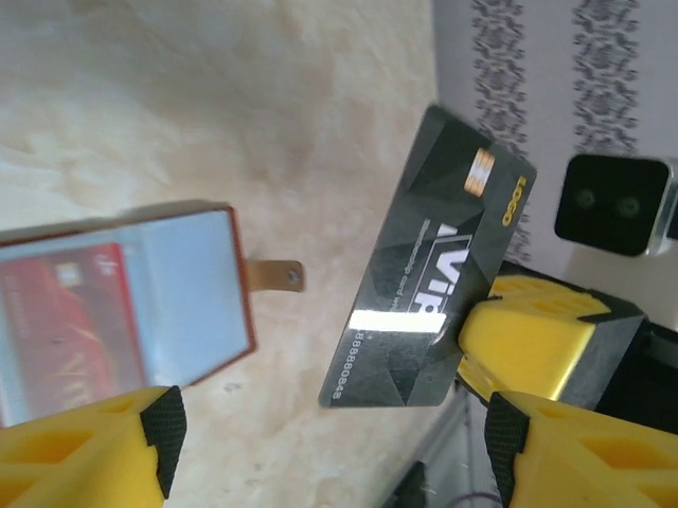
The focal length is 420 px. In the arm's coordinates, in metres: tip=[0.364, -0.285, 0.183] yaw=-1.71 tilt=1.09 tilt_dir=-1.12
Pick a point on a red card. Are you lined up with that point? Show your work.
Red card: pixel (67, 301)
Spot straight below the gripper: (29, 346)
Offset right in the picture ≈ 0.014 m
Offset up in the picture ≈ 0.018 m
Picture right, in the arm's axes = (cos(yaw), sin(yaw)) = (cos(-1.71), sin(-1.71)) = (-0.139, -0.990)
Picture up, in the arm's axes = (-sin(yaw), cos(yaw)) = (0.990, -0.139)
Move = offset right * picture right + offset up * picture up = 0.014 * (-0.139, -0.990) + 0.018 * (0.990, -0.139) = (0.016, -0.016) m
Target = tip + move = (0.364, -0.285) + (0.016, -0.016) = (0.380, -0.301) m
Length of the move = sqrt(0.016^2 + (-0.016)^2) = 0.023 m
Lined up (within 0.02 m)? 0.023 >= 0.02, so no
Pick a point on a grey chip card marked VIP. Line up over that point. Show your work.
Grey chip card marked VIP: pixel (462, 191)
Spot straight below the gripper: (29, 346)
Offset right in the picture ≈ 0.035 m
Offset up in the picture ≈ 0.054 m
Picture right, in the arm's axes = (cos(yaw), sin(yaw)) = (cos(-1.71), sin(-1.71)) = (-0.139, -0.990)
Picture up, in the arm's axes = (-sin(yaw), cos(yaw)) = (0.990, -0.139)
Move = offset right * picture right + offset up * picture up = 0.035 * (-0.139, -0.990) + 0.054 * (0.990, -0.139) = (0.049, -0.042) m
Target = tip + move = (0.364, -0.285) + (0.049, -0.042) = (0.413, -0.327) m
Length of the move = sqrt(0.049^2 + (-0.042)^2) = 0.065 m
Lined up before moving (within 0.02 m)? 0.065 >= 0.02, so no
